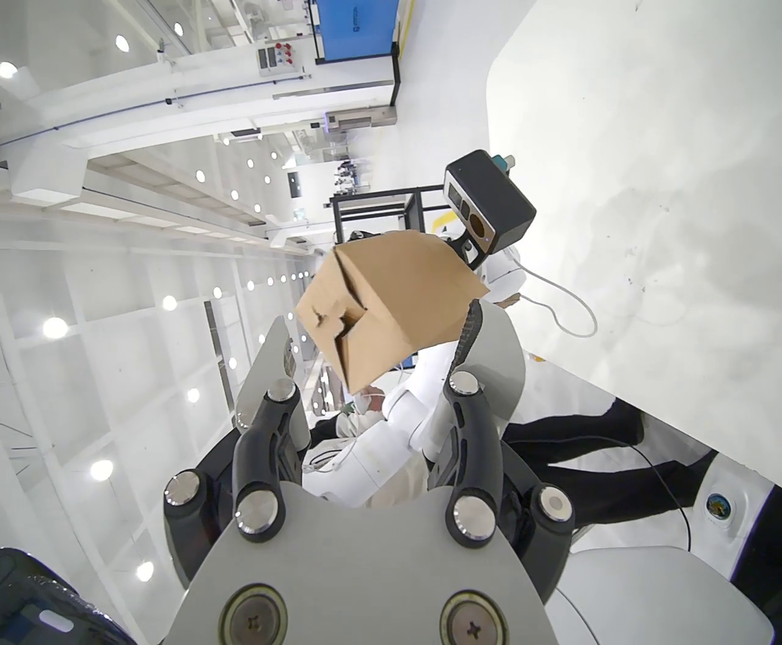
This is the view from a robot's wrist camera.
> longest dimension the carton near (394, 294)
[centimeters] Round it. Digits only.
14
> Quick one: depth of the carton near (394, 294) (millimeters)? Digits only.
196
